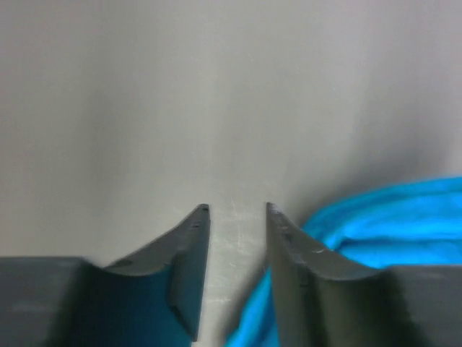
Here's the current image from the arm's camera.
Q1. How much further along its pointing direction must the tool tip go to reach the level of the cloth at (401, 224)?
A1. 8.8 centimeters

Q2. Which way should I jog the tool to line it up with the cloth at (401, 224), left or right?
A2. right

